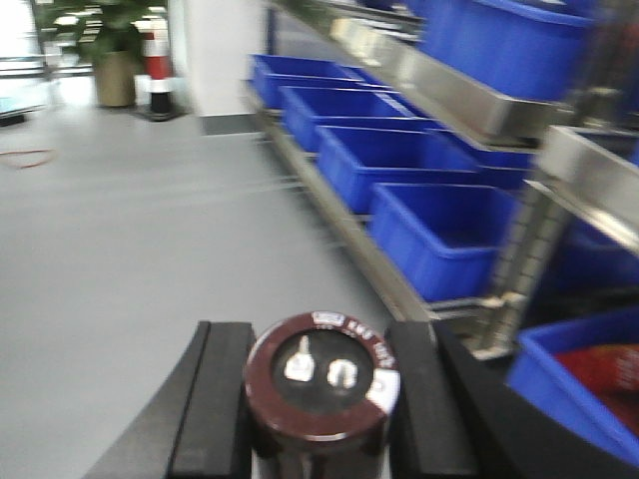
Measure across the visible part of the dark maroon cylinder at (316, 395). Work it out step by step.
Actual size ≈ 3.0 cm
Opposite edges: (245, 395), (398, 395)
Size in the image = 398 - 245 = 153 px
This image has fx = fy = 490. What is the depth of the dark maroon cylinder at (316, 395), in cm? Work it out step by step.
Distance from the camera = focal length · actual size / size in the image = 490 · 3.0 / 153 = 9.6 cm
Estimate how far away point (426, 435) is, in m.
0.09
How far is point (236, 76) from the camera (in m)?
2.60
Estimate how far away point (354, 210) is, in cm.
153.2
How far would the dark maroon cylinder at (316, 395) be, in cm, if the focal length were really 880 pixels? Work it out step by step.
Distance from the camera = focal length · actual size / size in the image = 880 · 3.0 / 153 = 17.3 cm
